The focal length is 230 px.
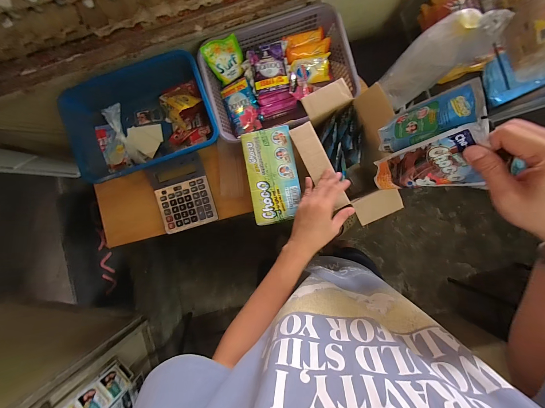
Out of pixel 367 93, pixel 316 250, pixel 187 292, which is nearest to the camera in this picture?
pixel 316 250

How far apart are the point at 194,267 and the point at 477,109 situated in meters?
1.36

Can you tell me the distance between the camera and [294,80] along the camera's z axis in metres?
0.58

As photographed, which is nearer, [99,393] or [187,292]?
[99,393]

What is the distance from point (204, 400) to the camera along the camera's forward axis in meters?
0.26

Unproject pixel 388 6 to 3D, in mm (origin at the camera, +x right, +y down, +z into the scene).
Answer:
(346, -591, 700)

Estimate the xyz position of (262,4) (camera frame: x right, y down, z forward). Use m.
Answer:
(-0.024, -0.455, 0.533)

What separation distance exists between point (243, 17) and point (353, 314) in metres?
0.65

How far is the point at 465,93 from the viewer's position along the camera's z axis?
24.4cm

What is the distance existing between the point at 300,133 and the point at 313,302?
32.5 centimetres

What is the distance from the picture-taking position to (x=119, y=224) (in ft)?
2.15

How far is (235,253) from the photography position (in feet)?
4.62

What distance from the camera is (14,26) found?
49.0 centimetres

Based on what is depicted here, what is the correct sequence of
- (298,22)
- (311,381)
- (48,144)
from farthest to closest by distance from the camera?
(48,144), (298,22), (311,381)

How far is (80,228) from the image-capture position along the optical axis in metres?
1.30

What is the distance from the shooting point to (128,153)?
0.63m

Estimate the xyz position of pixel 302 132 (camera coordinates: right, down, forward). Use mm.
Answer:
(63, -149, 488)

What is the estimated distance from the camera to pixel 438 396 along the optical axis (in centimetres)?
21.0

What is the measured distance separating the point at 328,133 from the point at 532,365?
0.45 m

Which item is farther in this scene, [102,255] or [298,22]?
[102,255]

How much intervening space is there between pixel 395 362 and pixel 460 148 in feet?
0.80

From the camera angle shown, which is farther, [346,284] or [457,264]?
[457,264]

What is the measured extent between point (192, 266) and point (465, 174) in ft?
4.35
